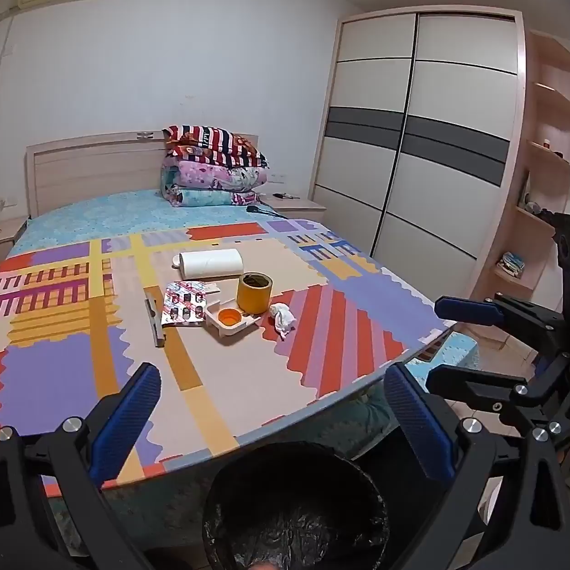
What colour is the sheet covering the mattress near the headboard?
The sheet is light blue.
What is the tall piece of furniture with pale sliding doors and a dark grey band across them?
A wardrobe
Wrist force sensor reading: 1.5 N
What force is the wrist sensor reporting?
1.5 N
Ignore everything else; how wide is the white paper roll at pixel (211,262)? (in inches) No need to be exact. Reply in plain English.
A grasp on the white paper roll at pixel (211,262) requires a jaw opening of about 2 inches.
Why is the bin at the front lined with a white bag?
It isn't; the liner is black.
